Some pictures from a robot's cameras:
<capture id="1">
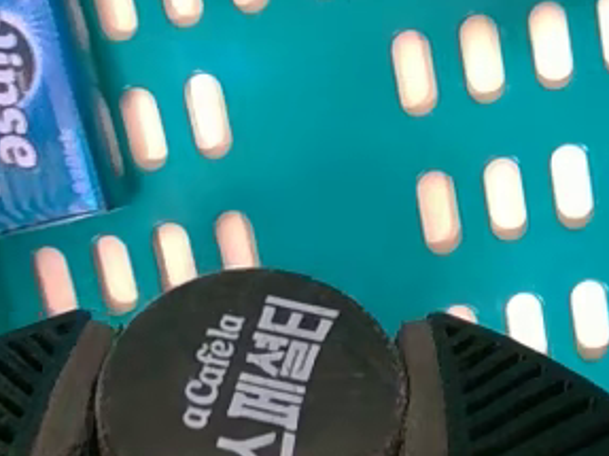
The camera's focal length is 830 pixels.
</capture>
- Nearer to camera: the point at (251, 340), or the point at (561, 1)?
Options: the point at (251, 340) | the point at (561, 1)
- the point at (251, 340)
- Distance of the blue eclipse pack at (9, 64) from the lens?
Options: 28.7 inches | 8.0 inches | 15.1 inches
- 8.0 inches
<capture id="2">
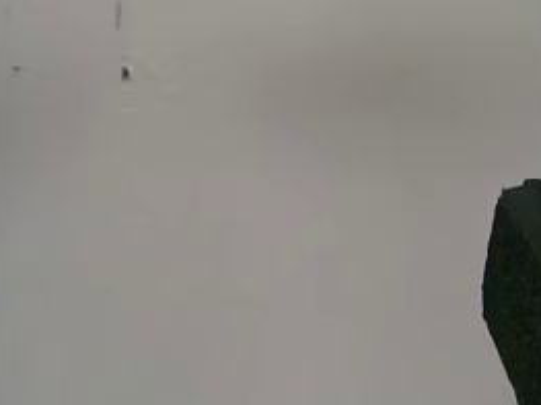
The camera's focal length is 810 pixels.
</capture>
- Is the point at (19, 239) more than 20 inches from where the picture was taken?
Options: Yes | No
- No
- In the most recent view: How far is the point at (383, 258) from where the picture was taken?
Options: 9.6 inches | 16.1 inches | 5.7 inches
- 16.1 inches
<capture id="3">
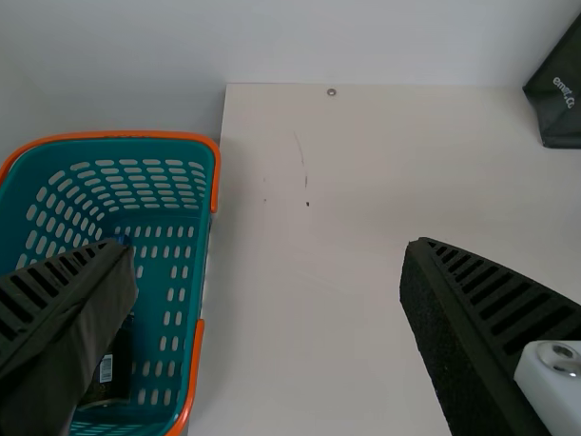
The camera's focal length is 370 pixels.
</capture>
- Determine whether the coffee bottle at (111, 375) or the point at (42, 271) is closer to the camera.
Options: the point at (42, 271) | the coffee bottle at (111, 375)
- the point at (42, 271)
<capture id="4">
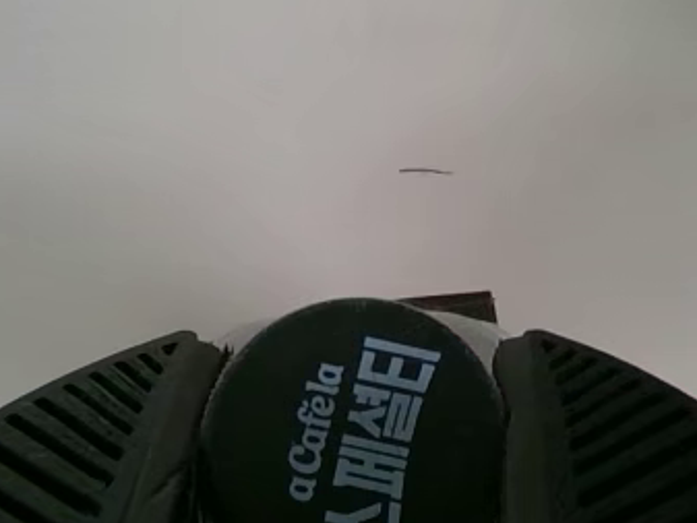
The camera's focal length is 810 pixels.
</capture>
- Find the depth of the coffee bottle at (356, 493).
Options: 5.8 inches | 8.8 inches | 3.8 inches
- 3.8 inches
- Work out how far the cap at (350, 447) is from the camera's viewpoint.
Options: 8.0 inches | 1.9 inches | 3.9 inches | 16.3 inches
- 3.9 inches
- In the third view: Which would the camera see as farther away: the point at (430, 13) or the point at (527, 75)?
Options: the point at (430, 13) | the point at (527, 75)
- the point at (527, 75)
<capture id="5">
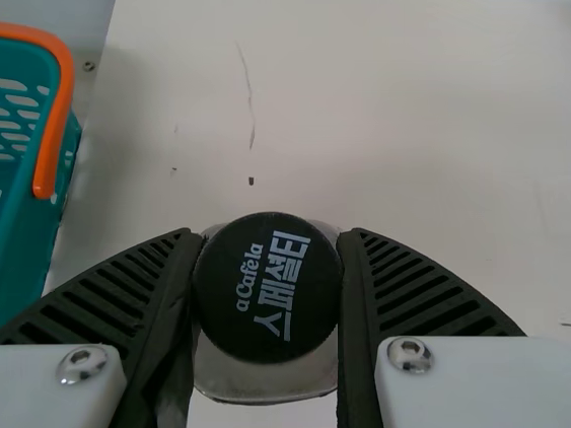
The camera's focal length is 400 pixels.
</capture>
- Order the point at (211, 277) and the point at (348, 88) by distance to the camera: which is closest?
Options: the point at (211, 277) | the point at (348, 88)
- the point at (211, 277)
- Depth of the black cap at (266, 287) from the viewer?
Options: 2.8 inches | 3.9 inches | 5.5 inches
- 3.9 inches
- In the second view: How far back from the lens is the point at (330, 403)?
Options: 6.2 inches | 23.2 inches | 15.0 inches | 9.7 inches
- 15.0 inches
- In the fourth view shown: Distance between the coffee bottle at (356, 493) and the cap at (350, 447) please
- 0.2 inches
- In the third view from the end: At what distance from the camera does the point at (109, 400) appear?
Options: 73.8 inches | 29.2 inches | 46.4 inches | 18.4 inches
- 18.4 inches
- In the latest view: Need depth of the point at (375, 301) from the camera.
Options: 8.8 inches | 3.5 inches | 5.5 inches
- 3.5 inches
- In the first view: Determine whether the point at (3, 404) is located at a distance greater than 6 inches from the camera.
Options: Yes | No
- No
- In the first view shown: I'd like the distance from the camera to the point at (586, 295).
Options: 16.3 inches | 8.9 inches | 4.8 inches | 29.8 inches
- 8.9 inches
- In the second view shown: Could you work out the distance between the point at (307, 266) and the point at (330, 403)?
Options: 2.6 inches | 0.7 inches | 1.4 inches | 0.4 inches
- 2.6 inches
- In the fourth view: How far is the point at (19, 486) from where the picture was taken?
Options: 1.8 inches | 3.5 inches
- 3.5 inches
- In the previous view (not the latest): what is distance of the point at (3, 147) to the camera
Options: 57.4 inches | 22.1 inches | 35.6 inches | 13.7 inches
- 13.7 inches
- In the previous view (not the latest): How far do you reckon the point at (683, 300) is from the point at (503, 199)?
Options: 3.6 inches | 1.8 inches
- 3.6 inches
